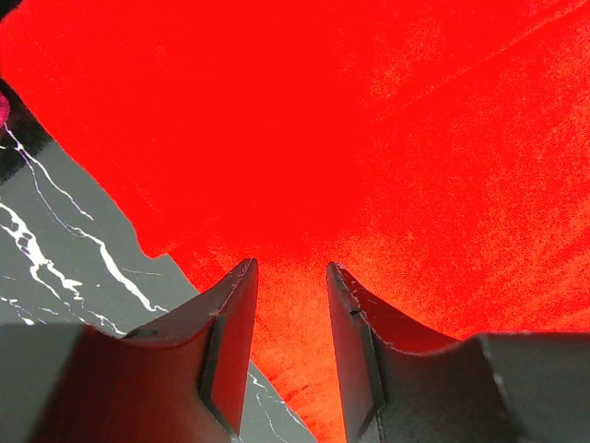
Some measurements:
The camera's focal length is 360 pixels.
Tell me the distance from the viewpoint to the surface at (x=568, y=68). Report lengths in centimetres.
around 12.6 centimetres
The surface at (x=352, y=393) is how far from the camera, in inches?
around 3.6 inches
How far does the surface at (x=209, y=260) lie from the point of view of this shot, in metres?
around 0.188 metres
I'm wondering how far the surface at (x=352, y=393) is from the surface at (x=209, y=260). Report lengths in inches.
around 4.6 inches
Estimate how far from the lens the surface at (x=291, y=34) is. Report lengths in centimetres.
around 13.3 centimetres
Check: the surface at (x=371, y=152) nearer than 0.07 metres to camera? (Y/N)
N
